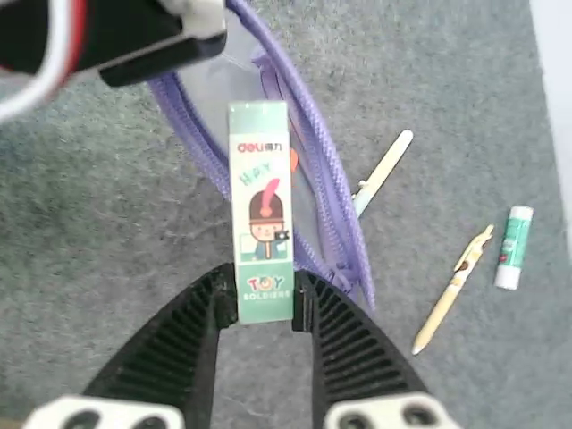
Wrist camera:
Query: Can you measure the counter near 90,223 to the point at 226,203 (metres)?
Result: approximately 0.097 m
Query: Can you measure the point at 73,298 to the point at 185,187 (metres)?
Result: approximately 0.107 m
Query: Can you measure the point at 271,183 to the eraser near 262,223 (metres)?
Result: approximately 0.013 m
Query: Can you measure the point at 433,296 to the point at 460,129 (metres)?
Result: approximately 0.169 m
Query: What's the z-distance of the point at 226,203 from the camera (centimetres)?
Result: approximately 31.7 cm
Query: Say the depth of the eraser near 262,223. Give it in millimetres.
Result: approximately 126 mm
